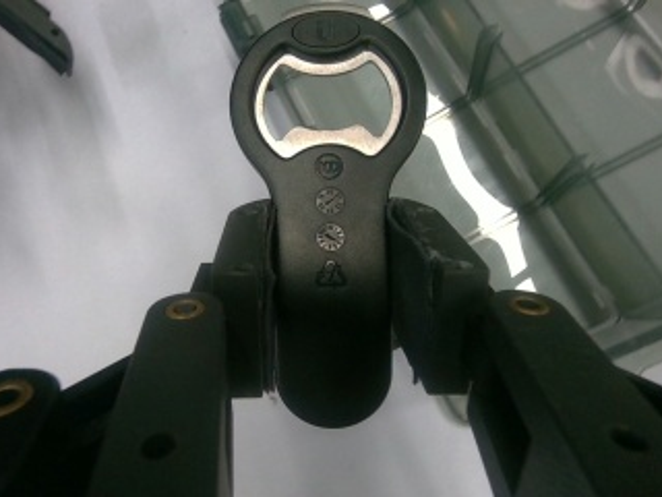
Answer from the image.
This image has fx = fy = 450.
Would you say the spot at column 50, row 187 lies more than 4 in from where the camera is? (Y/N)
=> Y.
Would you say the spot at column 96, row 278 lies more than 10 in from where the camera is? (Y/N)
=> N.
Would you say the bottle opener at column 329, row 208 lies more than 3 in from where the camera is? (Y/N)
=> Y.
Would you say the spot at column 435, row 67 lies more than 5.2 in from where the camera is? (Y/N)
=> Y.
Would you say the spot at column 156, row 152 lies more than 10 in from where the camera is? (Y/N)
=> N.
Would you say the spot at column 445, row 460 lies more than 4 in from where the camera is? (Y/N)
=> Y.
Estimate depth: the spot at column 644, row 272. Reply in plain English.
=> About 6.3 in.
